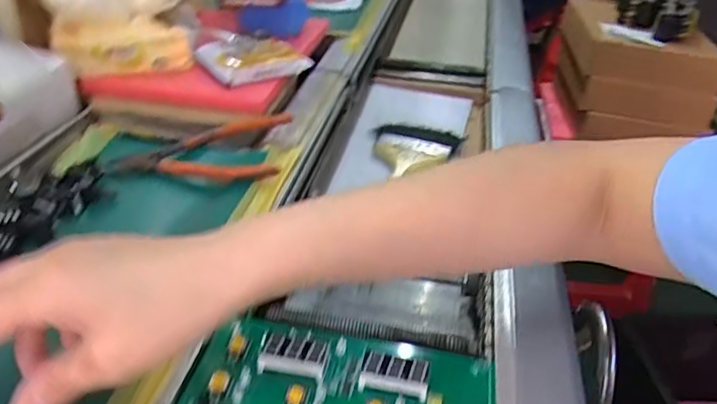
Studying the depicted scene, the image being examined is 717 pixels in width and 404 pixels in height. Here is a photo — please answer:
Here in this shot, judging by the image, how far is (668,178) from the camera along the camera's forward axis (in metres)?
0.28

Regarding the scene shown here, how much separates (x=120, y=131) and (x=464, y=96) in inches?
21.52

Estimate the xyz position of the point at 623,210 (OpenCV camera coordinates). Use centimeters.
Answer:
(13.7, 0.5, 30.3)

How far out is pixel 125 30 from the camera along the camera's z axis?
0.61 metres

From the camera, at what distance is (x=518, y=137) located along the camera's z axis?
0.62 metres

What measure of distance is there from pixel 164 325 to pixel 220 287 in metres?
0.03

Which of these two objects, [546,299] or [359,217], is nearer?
[359,217]

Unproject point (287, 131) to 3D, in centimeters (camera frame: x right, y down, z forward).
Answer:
(-7.0, -6.8, 57.2)

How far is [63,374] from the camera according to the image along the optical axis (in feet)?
0.84

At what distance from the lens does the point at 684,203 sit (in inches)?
10.53

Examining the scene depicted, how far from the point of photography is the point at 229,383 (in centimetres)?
32.6

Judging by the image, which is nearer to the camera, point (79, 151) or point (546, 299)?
point (546, 299)

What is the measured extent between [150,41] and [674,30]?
1.00 m

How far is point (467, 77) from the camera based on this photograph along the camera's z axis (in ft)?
3.11

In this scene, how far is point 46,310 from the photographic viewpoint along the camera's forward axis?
24.5 centimetres

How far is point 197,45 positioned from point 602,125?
868 millimetres

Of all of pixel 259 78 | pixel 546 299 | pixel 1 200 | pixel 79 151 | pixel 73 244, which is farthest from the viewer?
pixel 259 78

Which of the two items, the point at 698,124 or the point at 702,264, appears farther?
the point at 698,124

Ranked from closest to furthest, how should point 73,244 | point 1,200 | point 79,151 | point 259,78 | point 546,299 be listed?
1. point 73,244
2. point 546,299
3. point 1,200
4. point 79,151
5. point 259,78

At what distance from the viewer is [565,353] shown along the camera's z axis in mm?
339

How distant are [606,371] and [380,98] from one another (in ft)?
2.08

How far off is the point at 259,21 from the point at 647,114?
2.654 feet

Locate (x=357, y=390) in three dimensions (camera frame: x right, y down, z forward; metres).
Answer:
(-0.001, 0.105, 0.327)
